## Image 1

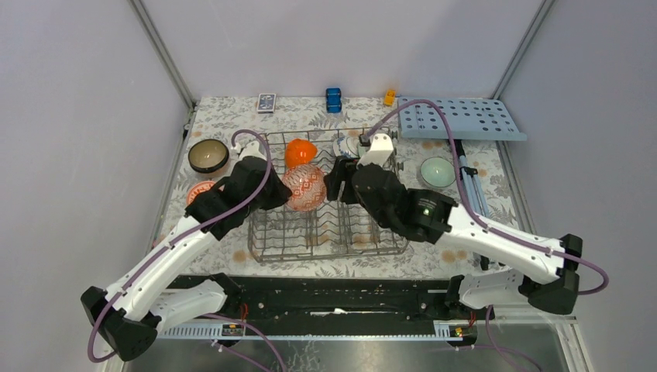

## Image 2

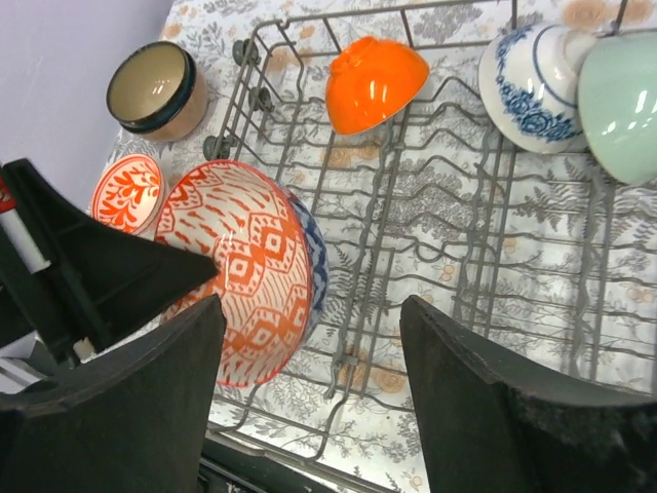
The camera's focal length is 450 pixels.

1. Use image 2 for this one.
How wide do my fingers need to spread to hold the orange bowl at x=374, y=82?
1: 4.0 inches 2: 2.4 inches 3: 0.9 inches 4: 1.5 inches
1
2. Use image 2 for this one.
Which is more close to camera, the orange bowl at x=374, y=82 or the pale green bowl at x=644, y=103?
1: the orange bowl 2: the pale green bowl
2
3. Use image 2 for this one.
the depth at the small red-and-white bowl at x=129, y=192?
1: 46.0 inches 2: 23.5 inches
2
